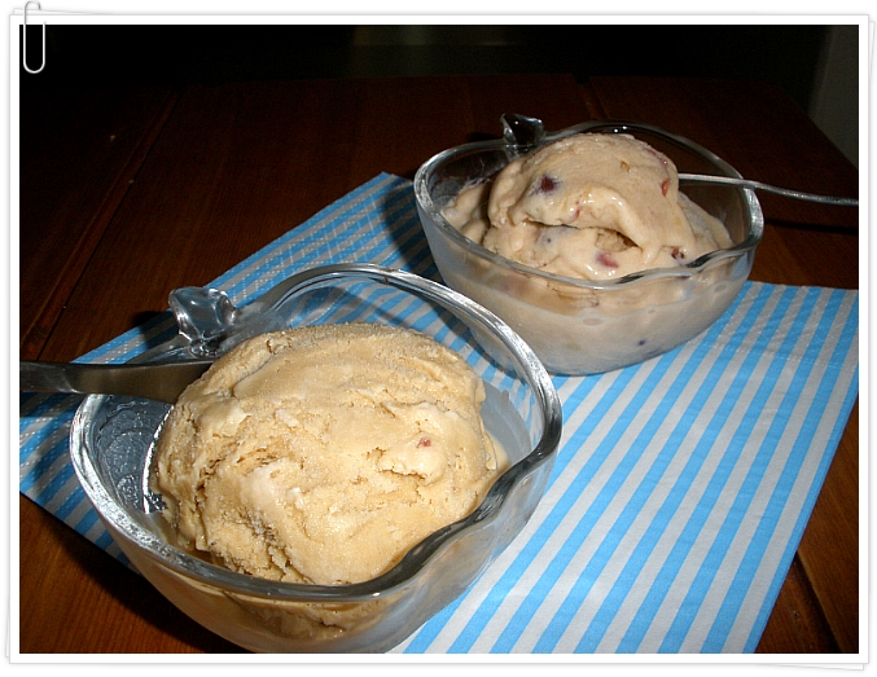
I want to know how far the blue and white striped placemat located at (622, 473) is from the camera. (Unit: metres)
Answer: 0.324 m
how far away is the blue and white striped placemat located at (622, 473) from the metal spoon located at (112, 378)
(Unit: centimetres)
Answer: 14.3 cm
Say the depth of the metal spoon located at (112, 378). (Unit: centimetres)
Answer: 29.3 cm
